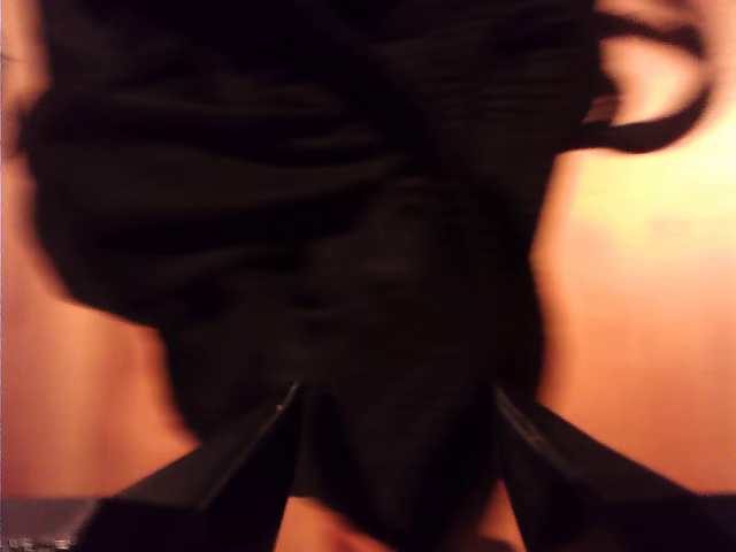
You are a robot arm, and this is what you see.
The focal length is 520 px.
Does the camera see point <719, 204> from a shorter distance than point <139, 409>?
yes
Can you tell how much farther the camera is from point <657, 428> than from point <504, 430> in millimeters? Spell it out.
twenty-three millimetres
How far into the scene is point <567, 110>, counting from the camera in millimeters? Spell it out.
one hundred fifty-five millimetres
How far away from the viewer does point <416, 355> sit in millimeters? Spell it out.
one hundred seventy-two millimetres
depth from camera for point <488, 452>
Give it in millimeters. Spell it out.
one hundred sixty-five millimetres
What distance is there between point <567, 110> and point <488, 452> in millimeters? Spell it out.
one hundred seven millimetres
